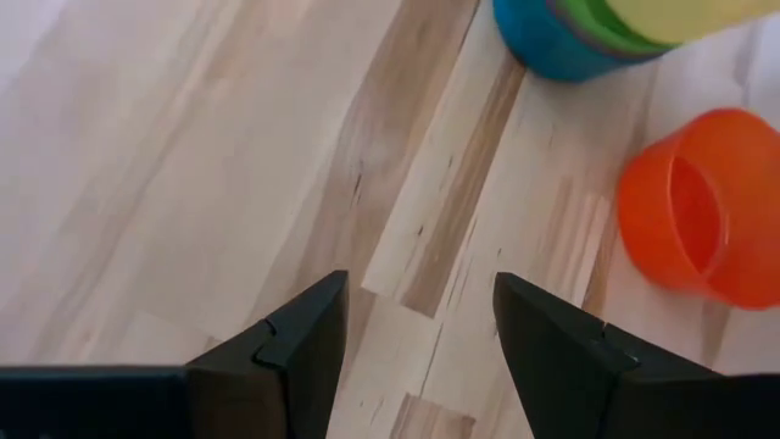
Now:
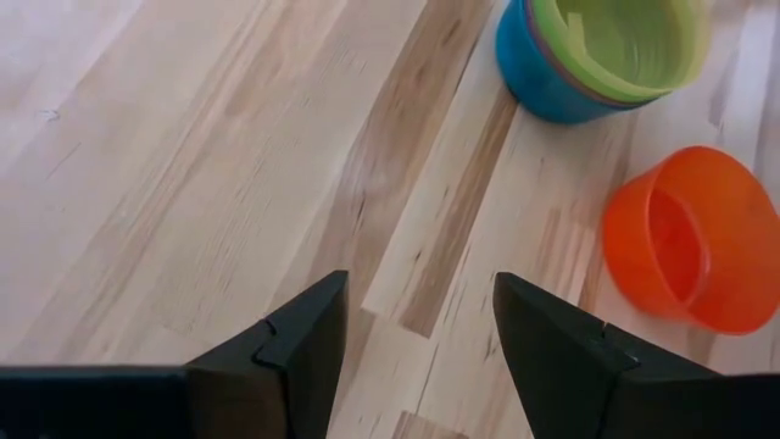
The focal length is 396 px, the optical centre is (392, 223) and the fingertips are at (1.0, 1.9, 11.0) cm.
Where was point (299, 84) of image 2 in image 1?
[287, 44]
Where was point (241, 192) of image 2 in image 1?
[228, 165]
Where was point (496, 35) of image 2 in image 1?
out of view
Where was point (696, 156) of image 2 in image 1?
[722, 120]
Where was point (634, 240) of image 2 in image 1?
[654, 210]
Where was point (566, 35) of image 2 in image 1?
out of view
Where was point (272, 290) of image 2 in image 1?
[265, 270]
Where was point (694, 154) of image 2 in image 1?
[720, 117]
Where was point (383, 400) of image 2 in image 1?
[385, 382]
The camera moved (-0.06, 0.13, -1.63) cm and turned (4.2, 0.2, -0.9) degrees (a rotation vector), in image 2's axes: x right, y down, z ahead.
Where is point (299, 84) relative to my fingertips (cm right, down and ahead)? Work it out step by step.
Same point in image 1: (287, 44)
Lens distortion: small
With the camera's turn undone = (287, 44) rotated by (-4.2, -0.2, 0.9) degrees = (291, 76)
Parallax in x = 291 - 299 = -8 px, too small to triangulate
Depth: about 23.0 cm
Right of the camera = (x - centre x) * depth / focal length = (299 - 392) * 23.0 / 396 = -5.4 cm
Down from the camera = (y - centre y) * depth / focal length = (84 - 223) * 23.0 / 396 = -8.1 cm
From the fingertips = (right, down, depth) - fingertips = (-5.4, -8.1, 23.0) - (1.0, 1.9, 11.0) = (-6.4, -10.0, 12.0) cm
Between the fingers? no
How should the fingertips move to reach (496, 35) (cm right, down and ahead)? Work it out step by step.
Same point in image 1: out of view, so can't triangulate
Depth: about 27.1 cm
Right of the camera = (x - centre x) * depth / focal length = (496 - 392) * 27.1 / 396 = 7.1 cm
Down from the camera = (y - centre y) * depth / focal length = (35 - 223) * 27.1 / 396 = -12.9 cm
From the fingertips = (right, down, depth) - fingertips = (7.1, -12.9, 27.1) - (1.0, 1.9, 11.0) = (6.1, -14.8, 16.1) cm
Between the fingers? no
